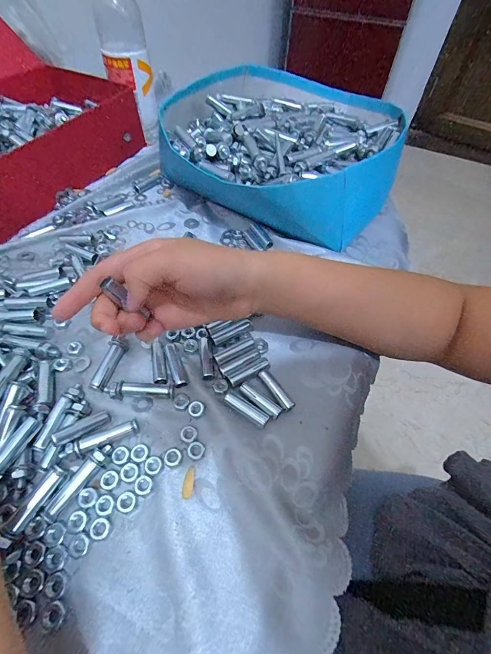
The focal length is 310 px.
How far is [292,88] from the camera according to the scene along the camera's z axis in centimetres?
47.3

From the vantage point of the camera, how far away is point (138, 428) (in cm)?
24.8

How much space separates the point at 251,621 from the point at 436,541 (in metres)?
0.251

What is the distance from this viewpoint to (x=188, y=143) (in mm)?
347

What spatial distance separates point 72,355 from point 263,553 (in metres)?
0.221

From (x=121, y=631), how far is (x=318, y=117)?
20.06 inches

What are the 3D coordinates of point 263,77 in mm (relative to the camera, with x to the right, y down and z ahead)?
(27, -374, 470)

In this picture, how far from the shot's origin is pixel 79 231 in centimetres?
36.6

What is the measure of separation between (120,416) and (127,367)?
4.5 centimetres

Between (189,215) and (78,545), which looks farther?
(189,215)

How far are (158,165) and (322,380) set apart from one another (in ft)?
1.249

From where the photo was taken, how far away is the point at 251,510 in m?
0.218

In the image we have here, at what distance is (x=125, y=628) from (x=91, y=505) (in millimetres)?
73

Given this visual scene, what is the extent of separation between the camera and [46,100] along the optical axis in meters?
0.481

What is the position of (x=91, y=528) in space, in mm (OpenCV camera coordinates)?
(-103, 135, 209)

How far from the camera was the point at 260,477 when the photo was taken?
22.8 centimetres

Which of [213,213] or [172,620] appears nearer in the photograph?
[172,620]

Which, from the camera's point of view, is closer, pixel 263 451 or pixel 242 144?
pixel 263 451

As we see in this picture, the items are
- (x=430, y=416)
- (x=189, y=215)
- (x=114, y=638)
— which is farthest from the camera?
(x=430, y=416)

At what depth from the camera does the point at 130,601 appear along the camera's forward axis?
19.1cm

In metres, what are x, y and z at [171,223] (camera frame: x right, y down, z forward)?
(-0.093, -0.130, 0.394)

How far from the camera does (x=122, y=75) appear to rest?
0.456 m

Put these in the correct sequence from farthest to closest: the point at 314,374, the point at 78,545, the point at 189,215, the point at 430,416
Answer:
the point at 430,416
the point at 189,215
the point at 314,374
the point at 78,545
